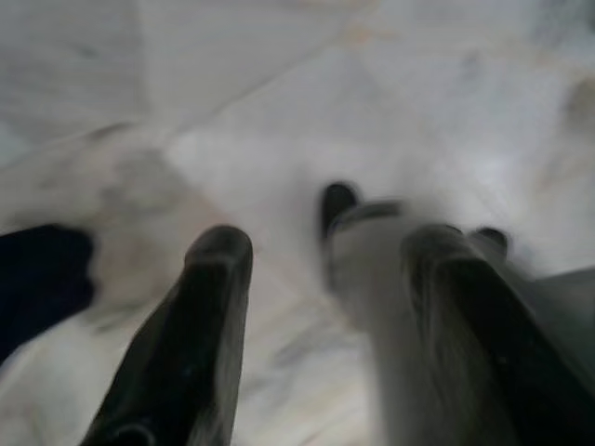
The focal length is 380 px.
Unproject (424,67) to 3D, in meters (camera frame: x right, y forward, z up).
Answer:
(0.188, 0.580, 0.239)

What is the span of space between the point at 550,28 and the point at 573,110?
0.425 feet

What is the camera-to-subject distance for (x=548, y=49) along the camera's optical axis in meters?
0.579

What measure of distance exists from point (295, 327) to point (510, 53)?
54.7cm

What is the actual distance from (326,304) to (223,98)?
0.363 metres

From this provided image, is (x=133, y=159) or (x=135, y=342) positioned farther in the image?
(x=133, y=159)

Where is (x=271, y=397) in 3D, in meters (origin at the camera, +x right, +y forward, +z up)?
(-0.052, 0.635, -0.294)

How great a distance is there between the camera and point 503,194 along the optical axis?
0.604m

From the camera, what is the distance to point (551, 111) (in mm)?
589

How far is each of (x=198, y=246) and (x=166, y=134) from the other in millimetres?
554

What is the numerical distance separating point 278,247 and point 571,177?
0.480 m

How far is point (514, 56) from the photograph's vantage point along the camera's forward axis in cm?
58.0

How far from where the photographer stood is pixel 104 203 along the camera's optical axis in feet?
1.990

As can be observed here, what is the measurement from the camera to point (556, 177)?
0.600 m

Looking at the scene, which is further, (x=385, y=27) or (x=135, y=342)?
(x=385, y=27)

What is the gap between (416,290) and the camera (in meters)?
0.090

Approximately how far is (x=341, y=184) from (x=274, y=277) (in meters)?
0.183

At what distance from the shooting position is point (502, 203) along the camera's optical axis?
1.986 feet

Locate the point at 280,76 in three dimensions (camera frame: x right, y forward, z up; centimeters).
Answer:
(-3.3, 57.9, 22.4)

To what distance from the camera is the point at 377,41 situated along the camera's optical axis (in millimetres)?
575
